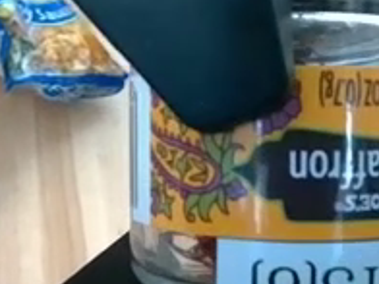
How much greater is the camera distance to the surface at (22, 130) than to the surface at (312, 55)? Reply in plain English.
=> Roughly 34.4 centimeters farther from the camera.
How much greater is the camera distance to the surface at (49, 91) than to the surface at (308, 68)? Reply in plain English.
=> Roughly 31.5 centimeters farther from the camera.
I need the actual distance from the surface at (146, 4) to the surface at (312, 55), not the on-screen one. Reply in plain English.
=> Best guess: 2.0 centimeters.
